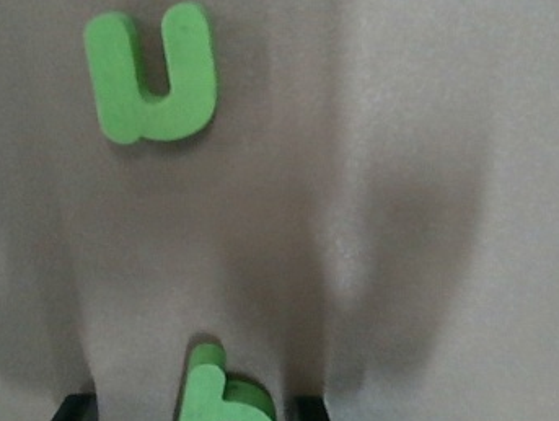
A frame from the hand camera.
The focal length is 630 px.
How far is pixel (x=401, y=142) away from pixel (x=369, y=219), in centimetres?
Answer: 1.7 centimetres.
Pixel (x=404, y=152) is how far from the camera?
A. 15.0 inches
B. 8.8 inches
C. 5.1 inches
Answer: C
